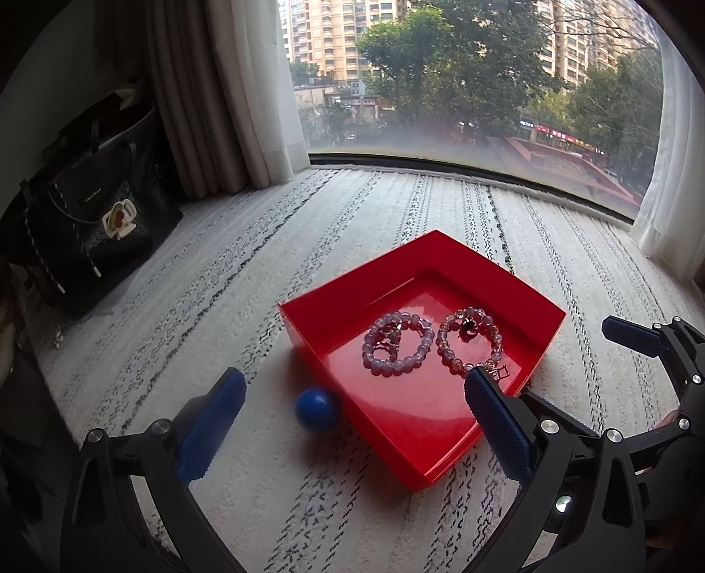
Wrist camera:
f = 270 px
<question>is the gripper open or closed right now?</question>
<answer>open</answer>
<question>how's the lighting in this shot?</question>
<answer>daylight from the window, dark at the left edge</answer>
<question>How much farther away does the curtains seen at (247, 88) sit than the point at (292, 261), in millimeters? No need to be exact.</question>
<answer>61 mm</answer>
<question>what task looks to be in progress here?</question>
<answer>probably picking up or sorting small items around a tray</answer>
